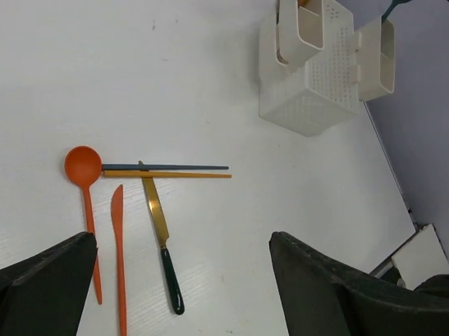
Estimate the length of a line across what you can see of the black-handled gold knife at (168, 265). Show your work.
Actual span ≈ 17.3 cm
Edge pixels: (148, 178), (180, 313)
Span in pixels = sqrt((180 - 148)^2 + (313 - 178)^2) = 139 px
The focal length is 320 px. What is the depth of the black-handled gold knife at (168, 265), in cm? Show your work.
Distance = focal length * actual span / span in pixels = 320 * 17.3 / 139 = 39.8 cm
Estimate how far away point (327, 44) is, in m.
0.577
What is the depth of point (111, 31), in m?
0.427
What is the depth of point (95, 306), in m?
0.349
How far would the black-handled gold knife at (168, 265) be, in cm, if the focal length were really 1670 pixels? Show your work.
Distance = focal length * actual span / span in pixels = 1670 * 17.3 / 139 = 207.8 cm
